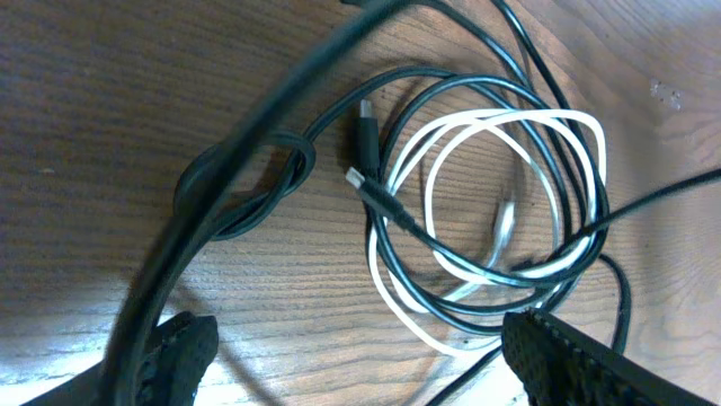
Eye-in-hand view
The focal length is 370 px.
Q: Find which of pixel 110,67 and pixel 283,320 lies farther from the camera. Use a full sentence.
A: When pixel 110,67 and pixel 283,320 are compared by camera distance, the farther is pixel 283,320.
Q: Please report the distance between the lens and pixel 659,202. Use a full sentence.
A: The depth of pixel 659,202 is 368 millimetres.
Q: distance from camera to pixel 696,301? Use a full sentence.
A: Pixel 696,301 has a depth from the camera of 495 millimetres.
